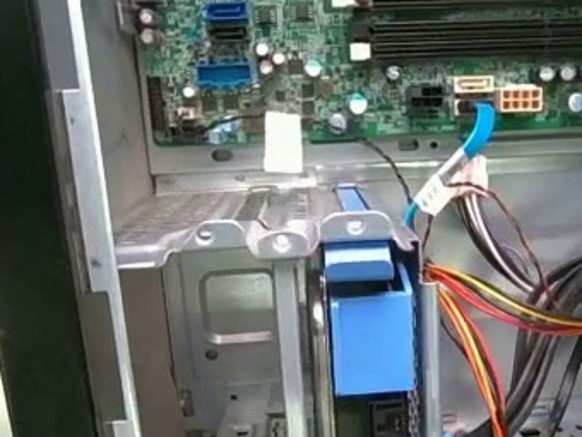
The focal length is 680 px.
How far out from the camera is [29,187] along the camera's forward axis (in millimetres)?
150

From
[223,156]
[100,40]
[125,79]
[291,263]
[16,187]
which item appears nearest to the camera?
[16,187]

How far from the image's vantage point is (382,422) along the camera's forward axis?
178 mm

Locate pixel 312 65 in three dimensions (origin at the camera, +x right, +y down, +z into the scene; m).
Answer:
(0.010, -0.064, 0.293)

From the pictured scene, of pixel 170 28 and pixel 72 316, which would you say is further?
pixel 170 28

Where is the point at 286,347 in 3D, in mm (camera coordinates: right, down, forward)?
(-1, 33, 175)

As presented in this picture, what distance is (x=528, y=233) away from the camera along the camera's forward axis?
1.053 feet

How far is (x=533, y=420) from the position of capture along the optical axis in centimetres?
33.2

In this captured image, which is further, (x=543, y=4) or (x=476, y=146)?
(x=543, y=4)

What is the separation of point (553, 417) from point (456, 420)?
0.048m

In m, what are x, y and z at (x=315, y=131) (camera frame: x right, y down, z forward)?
(0.011, -0.038, 0.302)

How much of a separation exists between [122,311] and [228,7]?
0.561ft

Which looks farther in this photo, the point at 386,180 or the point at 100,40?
the point at 386,180

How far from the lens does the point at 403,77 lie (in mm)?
298

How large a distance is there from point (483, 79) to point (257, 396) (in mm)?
186

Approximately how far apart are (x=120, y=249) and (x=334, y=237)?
0.056 metres

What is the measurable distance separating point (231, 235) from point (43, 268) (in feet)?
0.137

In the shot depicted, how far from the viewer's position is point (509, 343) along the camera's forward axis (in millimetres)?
321

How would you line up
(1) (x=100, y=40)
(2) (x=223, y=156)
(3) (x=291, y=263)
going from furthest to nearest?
(2) (x=223, y=156) → (1) (x=100, y=40) → (3) (x=291, y=263)

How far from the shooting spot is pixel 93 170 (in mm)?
155

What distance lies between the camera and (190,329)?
13.14 inches

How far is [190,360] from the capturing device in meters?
0.335

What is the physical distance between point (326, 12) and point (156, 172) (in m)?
0.102
